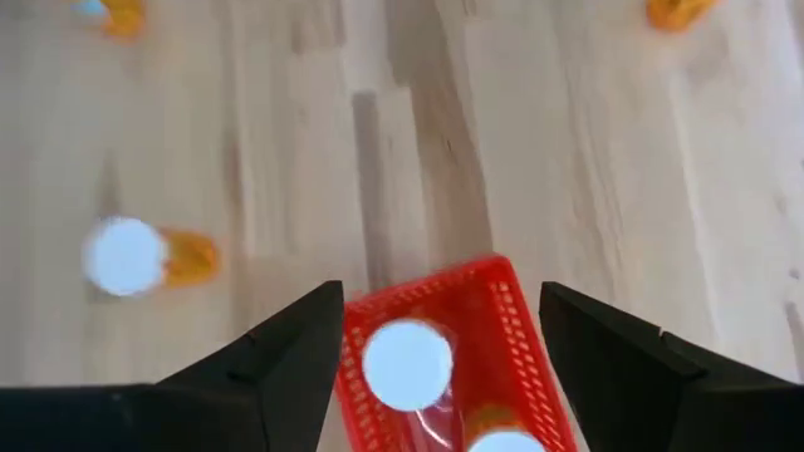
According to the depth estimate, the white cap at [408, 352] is 20.7 centimeters from the camera.
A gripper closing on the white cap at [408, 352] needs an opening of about 4.5 centimeters.
